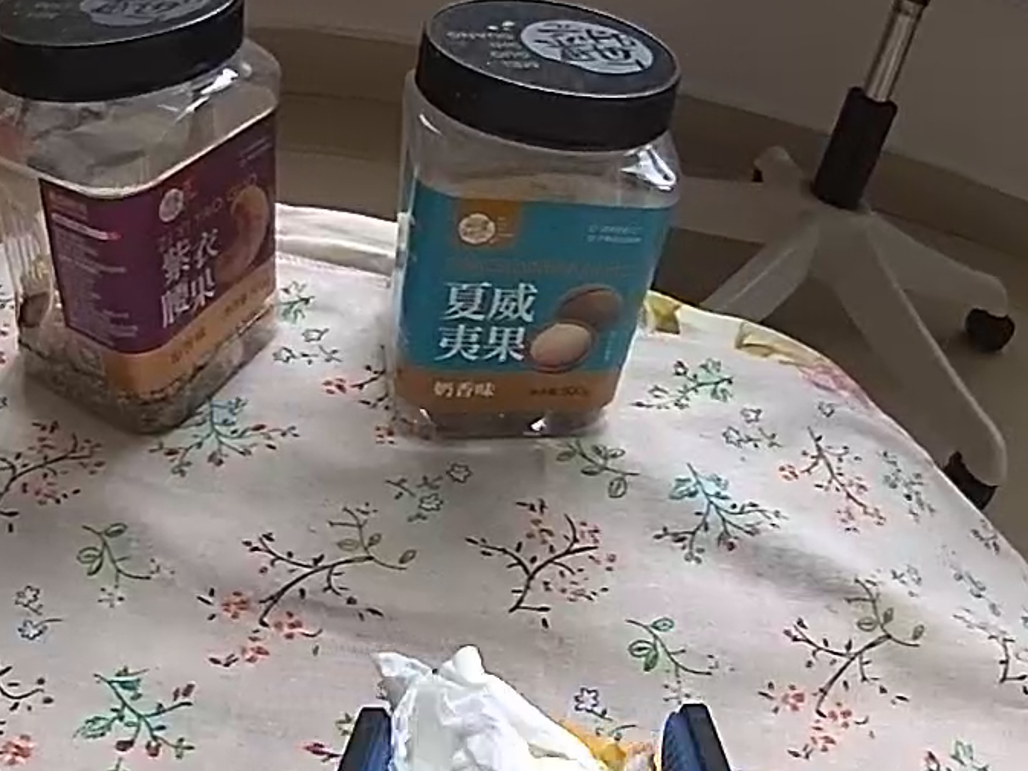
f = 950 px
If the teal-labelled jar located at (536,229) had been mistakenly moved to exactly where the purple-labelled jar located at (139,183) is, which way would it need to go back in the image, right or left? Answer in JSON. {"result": "right"}
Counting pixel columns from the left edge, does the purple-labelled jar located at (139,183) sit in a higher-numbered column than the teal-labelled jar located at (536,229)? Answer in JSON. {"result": "no"}
